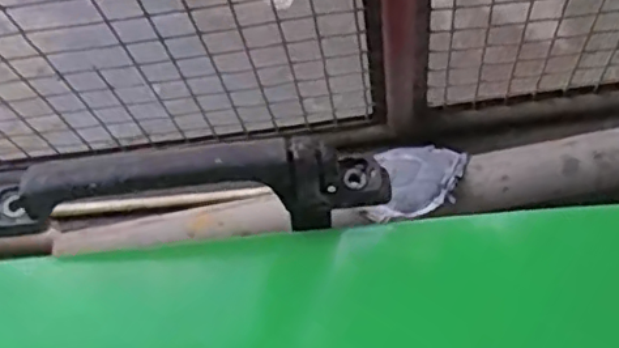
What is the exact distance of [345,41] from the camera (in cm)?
102.9

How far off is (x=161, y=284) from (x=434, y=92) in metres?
0.540

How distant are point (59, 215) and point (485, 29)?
0.733 m

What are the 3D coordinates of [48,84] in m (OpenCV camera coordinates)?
(-0.360, -0.123, 1.081)

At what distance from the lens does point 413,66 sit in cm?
105.6

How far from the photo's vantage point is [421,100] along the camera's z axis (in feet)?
3.916

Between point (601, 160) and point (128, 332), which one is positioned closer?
point (601, 160)

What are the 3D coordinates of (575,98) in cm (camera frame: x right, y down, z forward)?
(43.0, -12.2, 118.4)

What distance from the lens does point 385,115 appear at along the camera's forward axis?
1.202 m

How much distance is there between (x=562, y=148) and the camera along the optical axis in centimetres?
107.7

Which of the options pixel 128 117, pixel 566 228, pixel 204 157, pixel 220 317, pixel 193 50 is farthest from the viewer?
pixel 220 317

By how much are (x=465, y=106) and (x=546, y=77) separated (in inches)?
5.34

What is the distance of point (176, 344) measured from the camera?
125.7 centimetres

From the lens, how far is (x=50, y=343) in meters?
1.181

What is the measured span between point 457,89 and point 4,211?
76.7 cm

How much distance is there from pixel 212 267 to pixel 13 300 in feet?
0.998

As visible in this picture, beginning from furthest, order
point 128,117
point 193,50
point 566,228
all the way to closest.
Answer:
point 128,117 → point 193,50 → point 566,228

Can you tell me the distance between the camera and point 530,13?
972 millimetres

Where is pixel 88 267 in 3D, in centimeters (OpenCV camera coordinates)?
(-34.5, 14.7, 119.7)

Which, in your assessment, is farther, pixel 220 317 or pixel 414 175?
pixel 220 317

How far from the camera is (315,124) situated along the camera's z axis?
1194 mm

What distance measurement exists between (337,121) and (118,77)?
34.3cm

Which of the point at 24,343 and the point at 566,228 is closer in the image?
the point at 566,228
